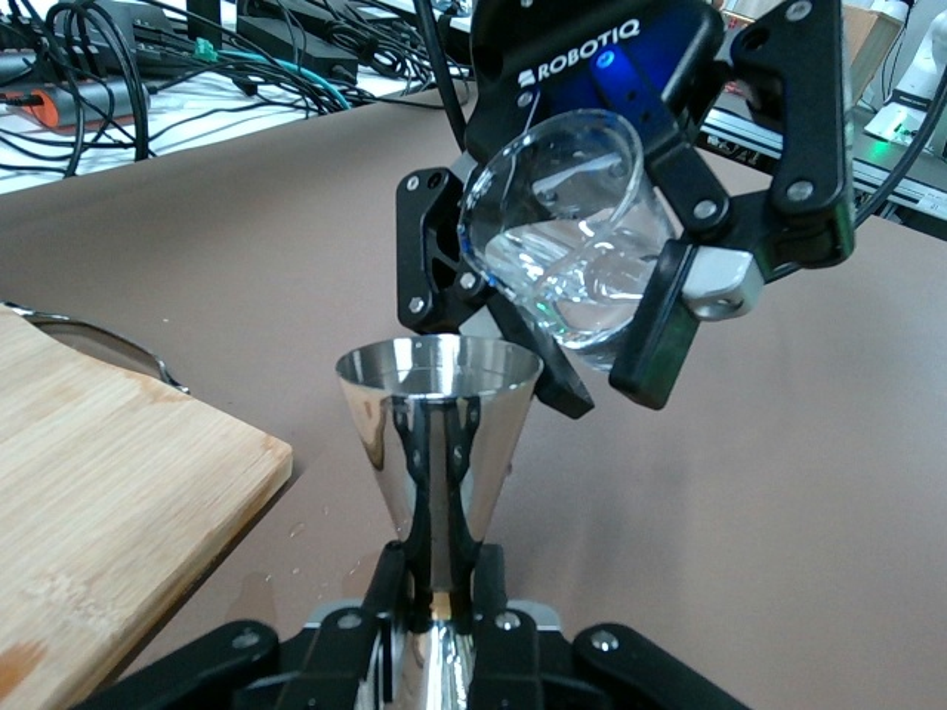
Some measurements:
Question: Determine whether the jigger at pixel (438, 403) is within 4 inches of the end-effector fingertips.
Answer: Yes

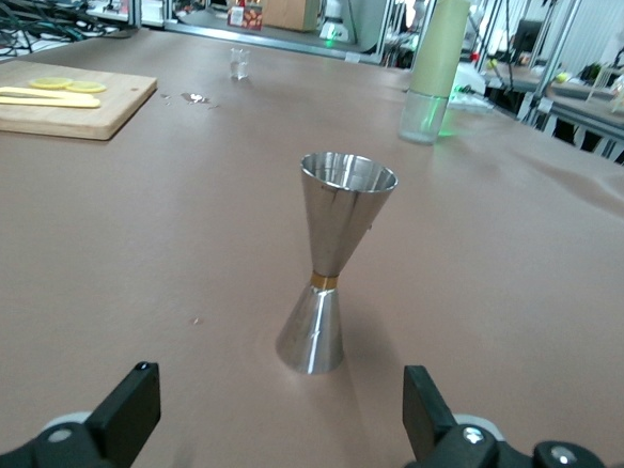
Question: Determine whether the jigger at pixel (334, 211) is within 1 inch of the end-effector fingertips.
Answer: No

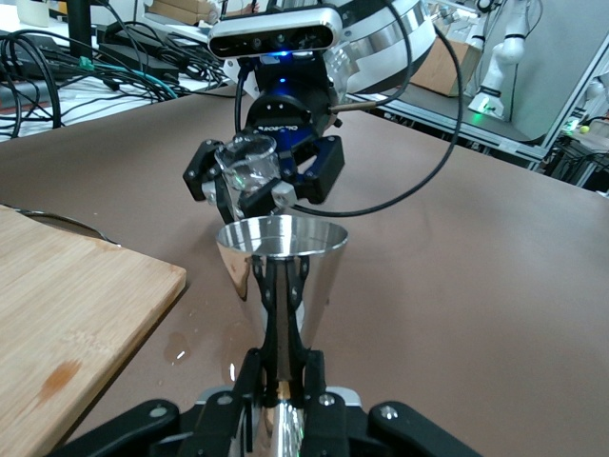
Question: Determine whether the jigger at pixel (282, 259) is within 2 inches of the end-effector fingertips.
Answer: No

